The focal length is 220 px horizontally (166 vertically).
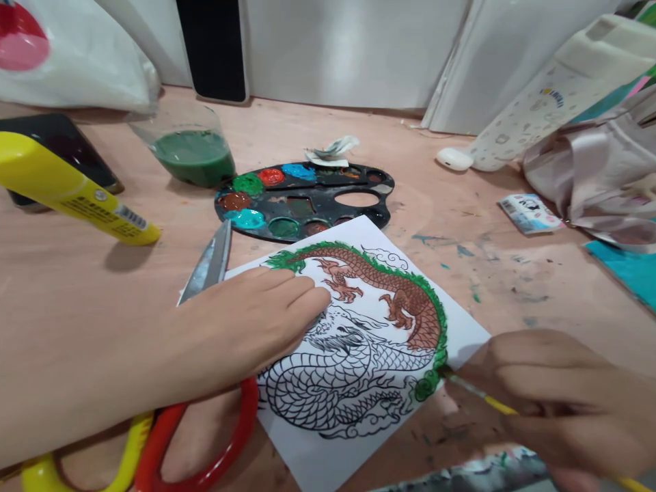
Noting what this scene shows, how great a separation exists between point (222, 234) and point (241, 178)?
0.097 meters

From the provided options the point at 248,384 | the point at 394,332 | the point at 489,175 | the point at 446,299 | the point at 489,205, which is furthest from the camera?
the point at 489,175

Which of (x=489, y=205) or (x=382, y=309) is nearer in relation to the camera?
(x=382, y=309)

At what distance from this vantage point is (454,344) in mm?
192

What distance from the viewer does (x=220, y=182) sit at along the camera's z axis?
9.44 inches

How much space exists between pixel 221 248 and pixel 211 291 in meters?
0.063

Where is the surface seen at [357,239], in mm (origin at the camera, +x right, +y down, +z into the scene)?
(32, -10, 229)

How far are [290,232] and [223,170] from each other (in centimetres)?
11.4

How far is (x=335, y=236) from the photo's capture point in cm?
22.6

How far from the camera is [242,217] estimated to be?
8.64 inches

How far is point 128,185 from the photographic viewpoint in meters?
0.226

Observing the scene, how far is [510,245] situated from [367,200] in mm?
197

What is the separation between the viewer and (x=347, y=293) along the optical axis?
0.661 ft

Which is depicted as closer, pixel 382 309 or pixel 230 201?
pixel 382 309

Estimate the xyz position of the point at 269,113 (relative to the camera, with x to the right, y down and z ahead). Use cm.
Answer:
(-9.0, -27.0, 33.1)

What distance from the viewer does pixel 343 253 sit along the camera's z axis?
0.219 metres

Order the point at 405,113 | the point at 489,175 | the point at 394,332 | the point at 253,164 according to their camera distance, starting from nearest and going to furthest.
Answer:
1. the point at 394,332
2. the point at 253,164
3. the point at 489,175
4. the point at 405,113

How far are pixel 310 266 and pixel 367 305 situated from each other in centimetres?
7.1

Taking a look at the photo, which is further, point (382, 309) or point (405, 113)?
point (405, 113)

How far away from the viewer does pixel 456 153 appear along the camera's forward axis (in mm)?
320

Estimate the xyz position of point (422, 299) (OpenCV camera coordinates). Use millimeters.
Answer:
(92, 70, 209)

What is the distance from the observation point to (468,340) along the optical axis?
196 millimetres

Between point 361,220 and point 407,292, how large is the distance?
111 millimetres
